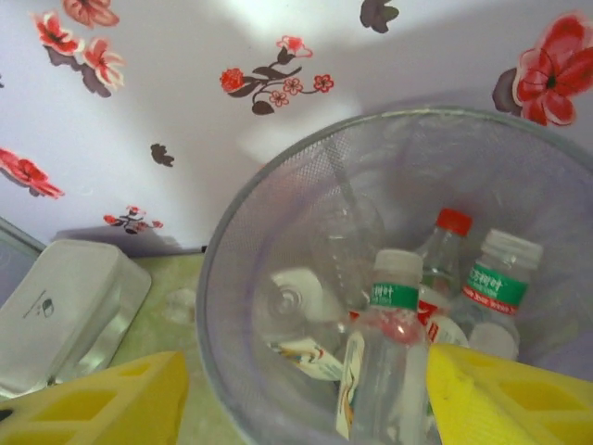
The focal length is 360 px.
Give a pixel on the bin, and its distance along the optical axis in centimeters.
<215, 278>, 26 centimeters
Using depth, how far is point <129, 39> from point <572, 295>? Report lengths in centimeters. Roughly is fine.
44
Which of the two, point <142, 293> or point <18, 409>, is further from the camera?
point <142, 293>
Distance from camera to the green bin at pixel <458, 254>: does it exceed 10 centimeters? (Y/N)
can't see any green bin
